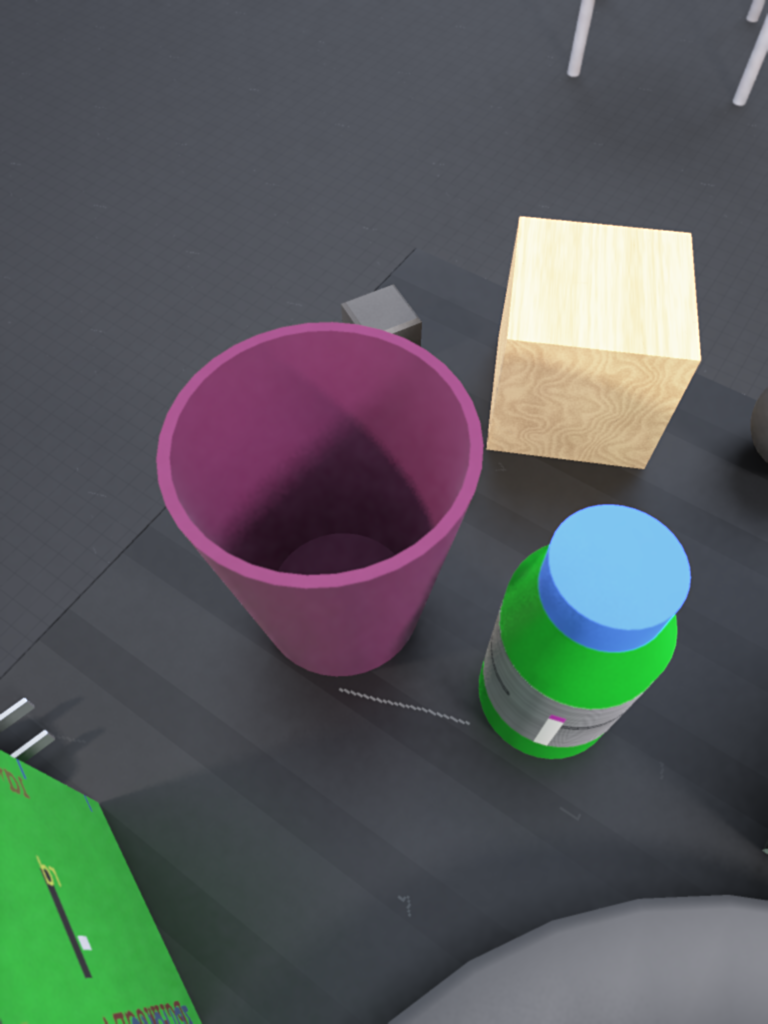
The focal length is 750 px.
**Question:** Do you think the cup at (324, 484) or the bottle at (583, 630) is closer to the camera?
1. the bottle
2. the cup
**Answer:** 1

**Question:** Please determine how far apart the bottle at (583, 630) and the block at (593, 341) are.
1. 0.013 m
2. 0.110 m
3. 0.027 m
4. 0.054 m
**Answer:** 2

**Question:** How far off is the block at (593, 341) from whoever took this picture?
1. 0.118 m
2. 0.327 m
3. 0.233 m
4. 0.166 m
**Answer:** 3

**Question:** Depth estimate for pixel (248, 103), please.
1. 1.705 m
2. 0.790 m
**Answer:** 1

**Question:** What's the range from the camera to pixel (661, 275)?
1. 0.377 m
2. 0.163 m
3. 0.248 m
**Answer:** 3

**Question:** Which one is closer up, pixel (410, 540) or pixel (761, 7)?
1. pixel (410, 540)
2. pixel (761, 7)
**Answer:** 1

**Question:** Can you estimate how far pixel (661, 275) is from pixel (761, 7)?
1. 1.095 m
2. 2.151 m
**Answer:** 2

